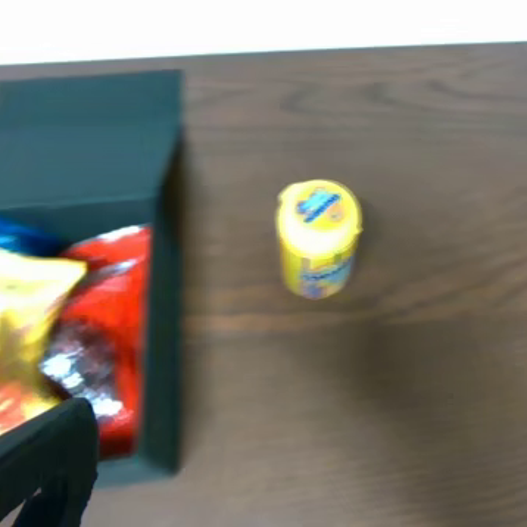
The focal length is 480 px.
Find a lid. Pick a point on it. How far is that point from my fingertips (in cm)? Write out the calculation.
Where the fingertips would meet: at (321, 435), depth ≈ 9.5 cm
Lid: at (318, 212), depth ≈ 32.1 cm
Forward = object depth − fingertip depth = 32.1 − 9.5 = 22.6 cm
Right of the fingertips ≈ -0.2 cm
Down from the fingertips ≈ -6.6 cm
Total distance = √(forward² + right² + down²) = √(22.6² + (-0.2)² + (-6.6)²) = 23.5 cm
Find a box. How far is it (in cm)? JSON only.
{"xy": [64, 168], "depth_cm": 38.5}
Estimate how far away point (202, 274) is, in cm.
40.0
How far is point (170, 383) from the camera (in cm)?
33.1
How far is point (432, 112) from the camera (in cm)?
51.0
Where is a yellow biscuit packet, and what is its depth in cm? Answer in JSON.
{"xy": [18, 284], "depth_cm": 28.5}
